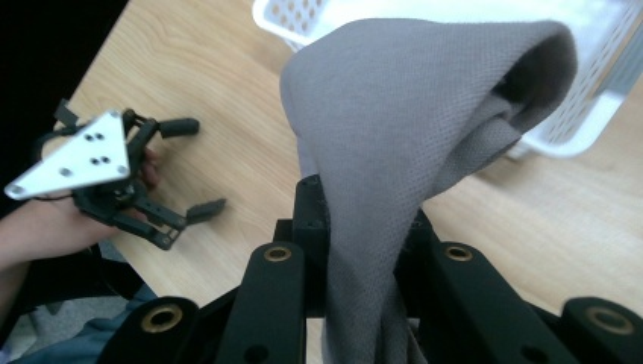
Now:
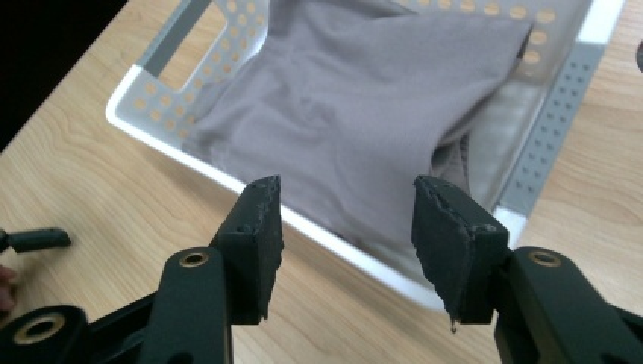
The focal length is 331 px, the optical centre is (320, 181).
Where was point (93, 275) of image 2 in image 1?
[225, 157]
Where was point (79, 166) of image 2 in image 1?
[186, 67]
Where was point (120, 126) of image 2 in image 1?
[272, 30]
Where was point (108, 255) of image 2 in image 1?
[235, 142]
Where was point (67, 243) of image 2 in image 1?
[196, 132]
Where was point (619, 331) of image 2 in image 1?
on the gripper
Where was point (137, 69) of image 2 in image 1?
out of view
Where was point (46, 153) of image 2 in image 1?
[146, 56]
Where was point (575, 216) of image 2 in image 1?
[635, 107]
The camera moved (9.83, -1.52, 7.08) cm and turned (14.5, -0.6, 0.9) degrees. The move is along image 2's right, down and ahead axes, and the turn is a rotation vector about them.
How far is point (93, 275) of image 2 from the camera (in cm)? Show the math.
In image 1: (225, 157)
Lens distortion: small
With the camera's turn undone = (225, 157) rotated by (-14.5, 0.6, -0.9) degrees = (228, 243)
Disparity in x = 228 - 93 = 135 px
Pixels from centre = 228 - 320 = -92 px
Depth = (focal length * move right - pixels from centre * move ahead) / disparity = (331 * 9.83 - (-92) * 7.08) / 135 = (3253.73 - (-651.36)) / 135 = 3905.09 / 135 = 28.9 cm
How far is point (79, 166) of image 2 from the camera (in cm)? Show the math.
In image 1: (186, 67)
Lens distortion: small
With the camera's turn undone = (186, 67) rotated by (-14.5, 0.6, -0.9) degrees = (196, 157)
Disparity in x = 196 - 79 = 117 px
Pixels from centre = 196 - 320 = -124 px
Depth = (focal length * move right - pixels from centre * move ahead) / disparity = (331 * 9.83 - (-124) * 7.08) / 117 = (3253.73 - (-877.92)) / 117 = 4131.65 / 117 = 35.3 cm
